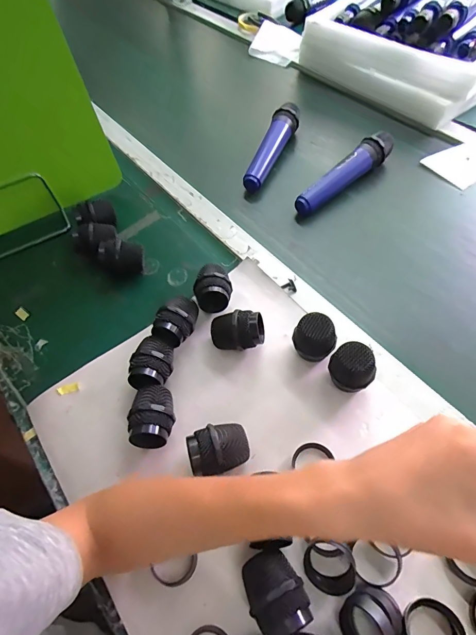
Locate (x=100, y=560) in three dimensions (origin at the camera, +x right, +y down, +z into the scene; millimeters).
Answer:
(-109, 192, 293)

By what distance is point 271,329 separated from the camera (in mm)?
465

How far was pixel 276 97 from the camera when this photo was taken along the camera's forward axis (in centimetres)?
106.6

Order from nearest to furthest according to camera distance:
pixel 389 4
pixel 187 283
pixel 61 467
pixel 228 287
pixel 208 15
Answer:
pixel 61 467 < pixel 228 287 < pixel 187 283 < pixel 389 4 < pixel 208 15

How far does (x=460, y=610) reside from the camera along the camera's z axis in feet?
1.02

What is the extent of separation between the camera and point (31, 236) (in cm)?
61.5

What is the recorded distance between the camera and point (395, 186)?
0.60m

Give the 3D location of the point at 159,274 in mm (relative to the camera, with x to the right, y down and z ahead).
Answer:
(-115, -63, 543)

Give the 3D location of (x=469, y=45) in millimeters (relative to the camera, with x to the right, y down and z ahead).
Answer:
(407, -479, 652)

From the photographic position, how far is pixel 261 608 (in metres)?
0.29

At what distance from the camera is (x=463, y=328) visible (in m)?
0.47

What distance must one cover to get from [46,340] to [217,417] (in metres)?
0.27

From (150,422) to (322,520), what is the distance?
21.3 cm

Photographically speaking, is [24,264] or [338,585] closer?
[338,585]

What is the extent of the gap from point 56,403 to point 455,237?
0.59m

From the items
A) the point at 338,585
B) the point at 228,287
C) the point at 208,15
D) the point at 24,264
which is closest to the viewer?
the point at 338,585

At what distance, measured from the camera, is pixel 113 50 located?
0.92 m

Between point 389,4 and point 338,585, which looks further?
point 389,4

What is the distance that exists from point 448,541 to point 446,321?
1.091 feet

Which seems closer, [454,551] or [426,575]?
[454,551]

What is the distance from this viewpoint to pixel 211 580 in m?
0.34

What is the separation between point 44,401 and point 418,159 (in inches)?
26.82

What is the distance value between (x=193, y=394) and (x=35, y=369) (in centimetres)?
22.3
